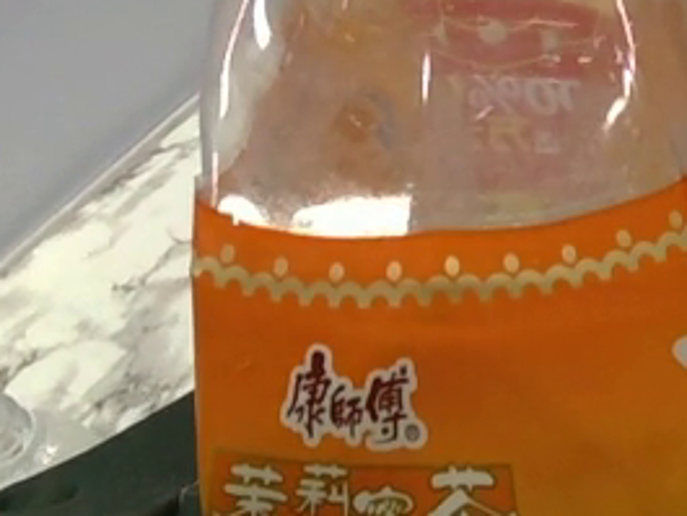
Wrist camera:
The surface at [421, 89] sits 7.4 centimetres from the camera.
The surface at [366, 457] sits 7.5 centimetres from the camera.
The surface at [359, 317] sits 7.2 centimetres from the camera.
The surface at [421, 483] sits 7.5 centimetres from the camera.
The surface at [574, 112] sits 7.2 centimetres from the camera.
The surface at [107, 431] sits 67.4 centimetres from the camera.
